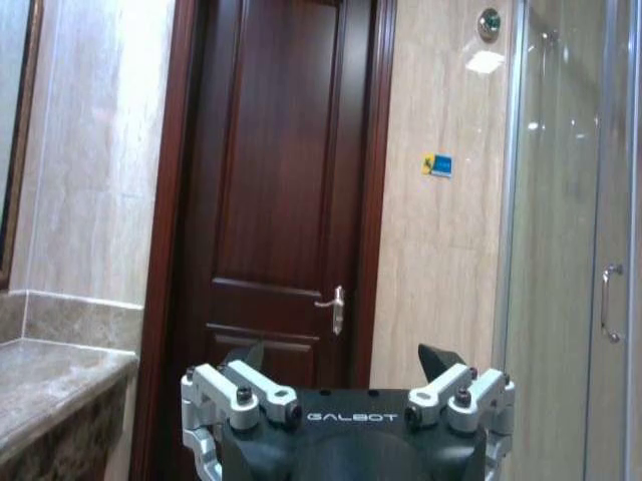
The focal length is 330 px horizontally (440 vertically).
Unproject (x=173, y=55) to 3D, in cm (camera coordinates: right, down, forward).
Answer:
(-55.7, -51.8, 118.0)

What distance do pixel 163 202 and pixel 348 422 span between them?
119.1 cm

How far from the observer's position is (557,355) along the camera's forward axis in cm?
103.6

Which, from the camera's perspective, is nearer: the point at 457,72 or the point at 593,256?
the point at 593,256

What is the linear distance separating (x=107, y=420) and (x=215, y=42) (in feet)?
3.601

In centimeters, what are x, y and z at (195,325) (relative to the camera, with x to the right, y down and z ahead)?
(-50.2, 23.3, 124.8)

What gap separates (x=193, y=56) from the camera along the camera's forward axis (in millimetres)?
1216

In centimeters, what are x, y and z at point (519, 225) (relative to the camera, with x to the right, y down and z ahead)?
(77.3, -5.5, 129.1)

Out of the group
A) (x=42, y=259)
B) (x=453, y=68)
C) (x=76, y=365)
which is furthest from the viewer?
(x=453, y=68)

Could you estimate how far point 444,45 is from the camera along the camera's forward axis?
134.6 centimetres

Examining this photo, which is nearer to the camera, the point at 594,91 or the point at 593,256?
the point at 593,256

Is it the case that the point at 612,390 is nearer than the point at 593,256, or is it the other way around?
the point at 612,390

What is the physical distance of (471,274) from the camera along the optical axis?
130.3 centimetres

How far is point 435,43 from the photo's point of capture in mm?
1342

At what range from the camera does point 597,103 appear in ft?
3.293

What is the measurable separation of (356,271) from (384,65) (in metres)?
0.619

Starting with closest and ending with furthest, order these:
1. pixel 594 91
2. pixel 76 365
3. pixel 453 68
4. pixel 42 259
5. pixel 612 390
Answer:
pixel 612 390 < pixel 76 365 < pixel 594 91 < pixel 42 259 < pixel 453 68

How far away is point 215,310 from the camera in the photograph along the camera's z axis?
1.261 metres

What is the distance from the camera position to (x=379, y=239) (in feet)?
4.055

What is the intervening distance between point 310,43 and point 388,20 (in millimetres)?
327

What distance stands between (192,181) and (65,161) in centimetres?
41.3

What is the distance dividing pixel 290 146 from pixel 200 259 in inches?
19.41

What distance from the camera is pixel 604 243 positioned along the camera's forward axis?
92.2 centimetres
